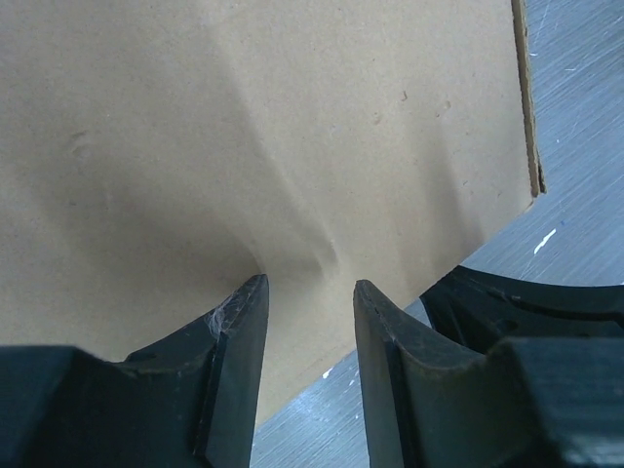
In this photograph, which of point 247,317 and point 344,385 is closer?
point 247,317

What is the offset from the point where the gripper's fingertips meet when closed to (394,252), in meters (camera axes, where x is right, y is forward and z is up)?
(0.040, 0.027, 0.009)

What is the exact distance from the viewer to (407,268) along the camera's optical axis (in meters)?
0.184

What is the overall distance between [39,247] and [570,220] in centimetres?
40.9

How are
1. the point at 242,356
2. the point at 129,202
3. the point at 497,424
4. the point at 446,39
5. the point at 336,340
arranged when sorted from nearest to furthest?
the point at 497,424 < the point at 242,356 < the point at 129,202 < the point at 446,39 < the point at 336,340

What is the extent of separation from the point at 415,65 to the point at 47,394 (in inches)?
6.14

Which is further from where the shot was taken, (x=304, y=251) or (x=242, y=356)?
(x=304, y=251)

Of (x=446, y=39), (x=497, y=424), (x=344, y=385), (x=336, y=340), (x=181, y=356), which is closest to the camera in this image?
(x=497, y=424)

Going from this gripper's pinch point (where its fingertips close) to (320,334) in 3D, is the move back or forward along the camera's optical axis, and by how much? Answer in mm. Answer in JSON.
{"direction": "forward", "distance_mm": 24}

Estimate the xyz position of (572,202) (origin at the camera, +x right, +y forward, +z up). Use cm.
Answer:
(24.1, 34.9, 3.1)

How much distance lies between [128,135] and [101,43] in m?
0.025

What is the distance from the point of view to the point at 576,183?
0.341 m

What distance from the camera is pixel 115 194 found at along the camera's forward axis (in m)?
0.116

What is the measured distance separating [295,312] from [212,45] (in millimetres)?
105

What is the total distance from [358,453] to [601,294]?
0.241 m

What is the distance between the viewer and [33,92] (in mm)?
99

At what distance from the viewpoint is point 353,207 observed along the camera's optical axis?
0.158 metres

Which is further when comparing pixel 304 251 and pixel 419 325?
pixel 304 251

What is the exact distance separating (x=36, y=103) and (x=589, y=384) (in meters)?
0.128

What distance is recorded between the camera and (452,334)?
0.715 ft

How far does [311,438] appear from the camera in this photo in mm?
287

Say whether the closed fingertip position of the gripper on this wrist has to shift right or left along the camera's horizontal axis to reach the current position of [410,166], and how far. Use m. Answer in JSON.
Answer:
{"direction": "right", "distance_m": 0.045}

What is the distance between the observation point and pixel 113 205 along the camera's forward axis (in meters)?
0.116

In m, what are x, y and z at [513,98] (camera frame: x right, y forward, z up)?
(0.095, 0.179, 0.065)

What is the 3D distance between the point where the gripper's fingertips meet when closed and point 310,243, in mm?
14

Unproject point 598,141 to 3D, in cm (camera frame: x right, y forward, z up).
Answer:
(25.4, 33.5, 8.3)

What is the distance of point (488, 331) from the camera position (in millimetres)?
181
